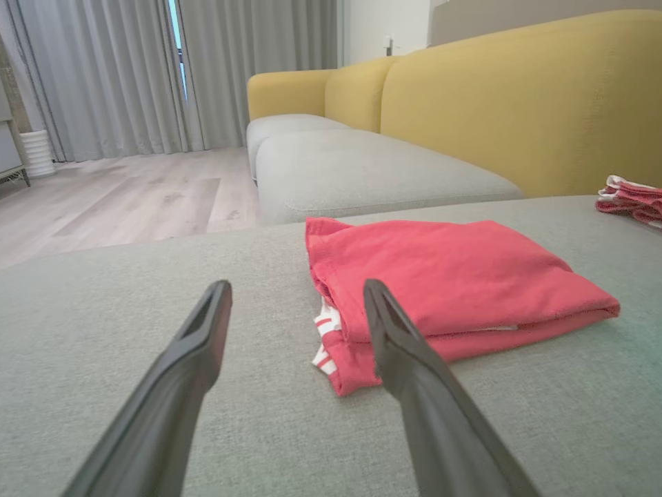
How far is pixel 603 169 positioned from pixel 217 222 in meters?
1.34

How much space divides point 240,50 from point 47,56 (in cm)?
174.7

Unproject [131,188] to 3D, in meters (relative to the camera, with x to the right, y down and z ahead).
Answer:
(-1.310, -0.396, 2.097)

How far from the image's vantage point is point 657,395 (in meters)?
0.21

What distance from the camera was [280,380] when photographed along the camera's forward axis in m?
0.21

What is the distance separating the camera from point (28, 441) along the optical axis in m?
0.17

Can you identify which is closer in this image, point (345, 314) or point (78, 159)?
point (345, 314)

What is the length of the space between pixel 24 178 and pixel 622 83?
125.90 inches

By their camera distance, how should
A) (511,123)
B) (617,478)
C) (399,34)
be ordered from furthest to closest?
(399,34) → (511,123) → (617,478)

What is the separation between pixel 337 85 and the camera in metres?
2.28

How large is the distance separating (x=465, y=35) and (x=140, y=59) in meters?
2.87

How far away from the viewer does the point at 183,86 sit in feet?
10.33

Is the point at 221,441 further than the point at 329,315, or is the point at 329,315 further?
the point at 329,315

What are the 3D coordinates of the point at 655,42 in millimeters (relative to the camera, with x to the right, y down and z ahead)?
(585, -372, 641)

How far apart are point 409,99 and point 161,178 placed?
5.902ft

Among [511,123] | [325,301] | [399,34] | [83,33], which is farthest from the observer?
[83,33]

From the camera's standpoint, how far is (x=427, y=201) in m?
0.70

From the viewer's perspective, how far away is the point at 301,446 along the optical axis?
0.576 feet

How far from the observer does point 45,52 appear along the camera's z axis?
2.75m

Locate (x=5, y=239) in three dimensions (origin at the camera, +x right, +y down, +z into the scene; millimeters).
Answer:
(-1504, -48, 1373)

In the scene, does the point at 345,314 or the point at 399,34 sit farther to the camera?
the point at 399,34

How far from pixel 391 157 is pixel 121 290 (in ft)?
2.55

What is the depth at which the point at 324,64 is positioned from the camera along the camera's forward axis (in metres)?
3.35
